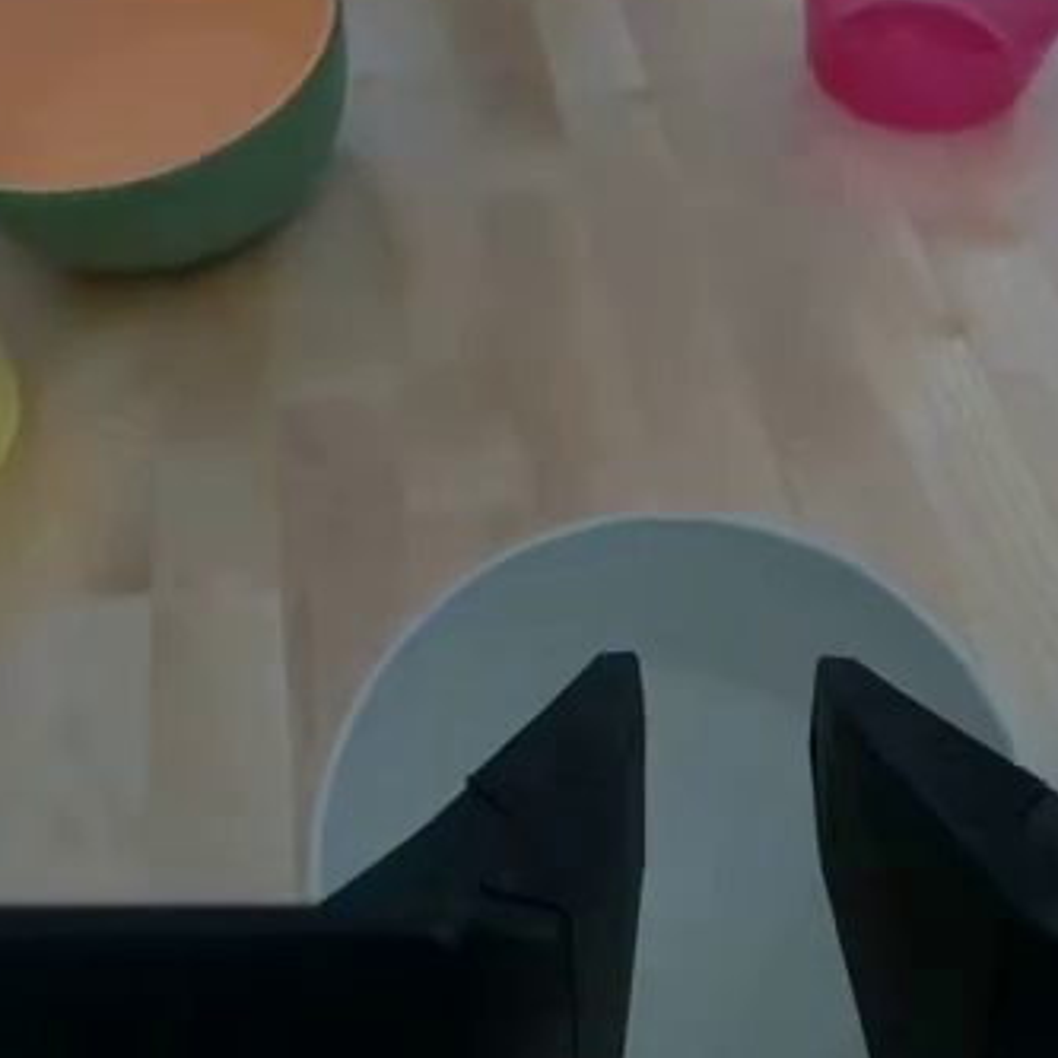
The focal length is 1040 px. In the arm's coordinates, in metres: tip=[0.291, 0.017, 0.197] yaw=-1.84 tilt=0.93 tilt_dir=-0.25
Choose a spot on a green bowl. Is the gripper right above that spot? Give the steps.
Green bowl: pixel (227, 189)
Spot straight below the gripper: (667, 1006)
Error right in the image ≈ -0.155 m
Error up in the image ≈ 0.260 m
Image right, in the arm's axes = (cos(yaw), sin(yaw)) = (cos(-1.84), sin(-1.84)) = (-0.266, -0.964)
Image up, in the arm's axes = (-sin(yaw), cos(yaw)) = (0.964, -0.266)
Move = error right × image right + error up × image up = -0.155 × (-0.266, -0.964) + 0.260 × (0.964, -0.266) = (0.292, 0.080) m
Target = tip + move = (0.291, 0.017) + (0.292, 0.080) = (0.583, 0.097) m
Distance to move = √(0.292² + 0.080²) = 0.303 m
Lined up (within 0.02 m)? 0.303 ≥ 0.02, so no
